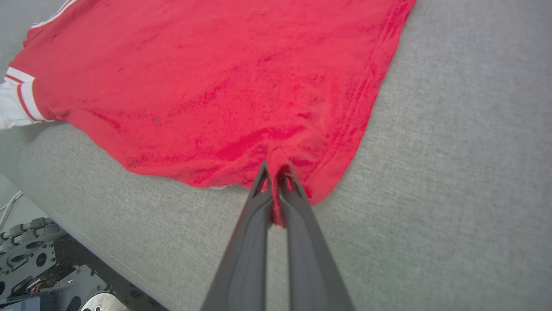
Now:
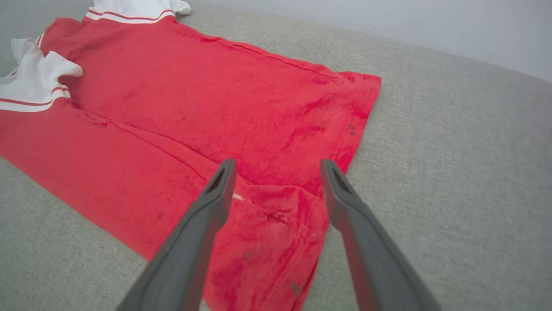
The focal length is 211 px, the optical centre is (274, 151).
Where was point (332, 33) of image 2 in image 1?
out of view
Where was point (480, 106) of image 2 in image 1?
out of view
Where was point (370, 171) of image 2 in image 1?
[430, 19]
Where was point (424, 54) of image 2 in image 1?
out of view
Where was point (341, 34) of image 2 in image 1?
out of view
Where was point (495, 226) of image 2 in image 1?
out of view
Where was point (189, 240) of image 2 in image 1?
on the gripper
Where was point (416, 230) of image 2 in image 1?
[479, 60]
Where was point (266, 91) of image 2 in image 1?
out of view
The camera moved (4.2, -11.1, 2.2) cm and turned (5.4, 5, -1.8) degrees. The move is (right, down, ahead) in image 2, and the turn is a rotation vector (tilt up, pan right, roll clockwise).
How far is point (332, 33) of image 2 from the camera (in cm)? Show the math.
Same point in image 1: out of view, so can't triangulate
Depth by eye: about 29.0 cm
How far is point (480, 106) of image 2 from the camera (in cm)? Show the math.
Same point in image 1: out of view, so can't triangulate
Depth by eye: about 21.5 cm
